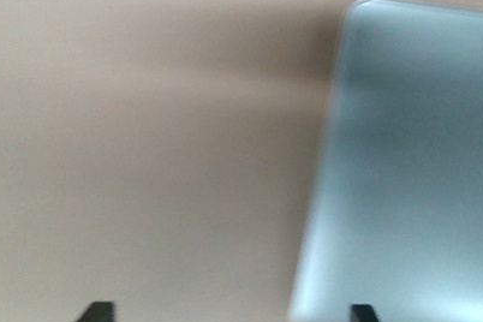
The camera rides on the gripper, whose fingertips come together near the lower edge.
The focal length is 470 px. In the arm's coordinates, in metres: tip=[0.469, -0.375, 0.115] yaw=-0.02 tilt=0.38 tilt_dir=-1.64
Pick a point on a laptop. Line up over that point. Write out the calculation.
Laptop: at (476, 212)
Where the gripper would land: (247, 158)
Error right in the image: about 0.136 m
Error up in the image: about -0.033 m
Image right, in the arm's axes = (cos(yaw), sin(yaw)) = (cos(-0.02), sin(-0.02)) = (1.000, -0.020)
Image up, in the arm's axes = (-sin(yaw), cos(yaw)) = (0.020, 1.000)
Move = error right * image right + error up * image up = 0.136 * (1.000, -0.020) + (-0.033) * (0.020, 1.000) = (0.135, -0.036) m
New position = tip + move = (0.469, -0.375) + (0.135, -0.036) = (0.604, -0.411) m
Length of the move = sqrt(0.135^2 + (-0.036)^2) = 0.140 m
Lined up before the move (within 0.02 m)? 0.140 >= 0.02, so no
